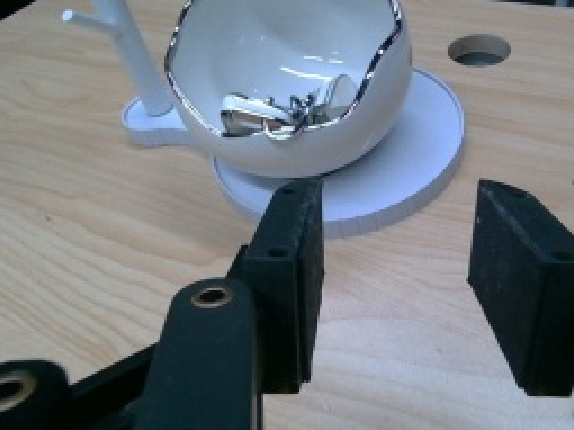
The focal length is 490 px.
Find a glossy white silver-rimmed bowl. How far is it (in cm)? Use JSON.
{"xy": [289, 61], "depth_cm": 32.2}
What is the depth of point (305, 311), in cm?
7.9
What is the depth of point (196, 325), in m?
0.064
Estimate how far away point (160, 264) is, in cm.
28.3
